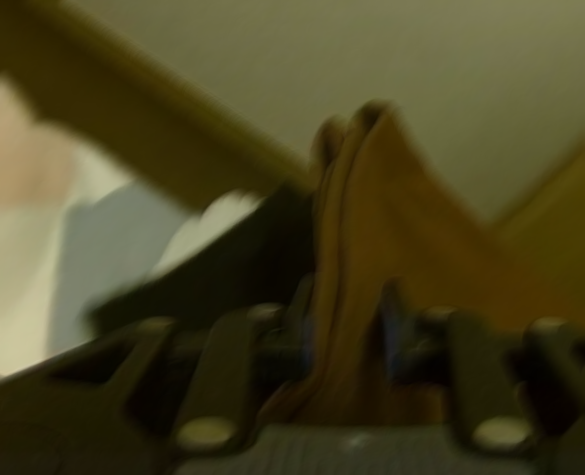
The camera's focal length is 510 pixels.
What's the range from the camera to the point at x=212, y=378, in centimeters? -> 8.0 cm
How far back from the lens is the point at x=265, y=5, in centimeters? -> 115.0 cm
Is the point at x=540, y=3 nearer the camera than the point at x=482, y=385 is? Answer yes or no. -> no
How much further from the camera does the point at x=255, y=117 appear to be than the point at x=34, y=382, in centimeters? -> 131.9 cm
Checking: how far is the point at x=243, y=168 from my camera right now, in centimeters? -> 139.3 cm
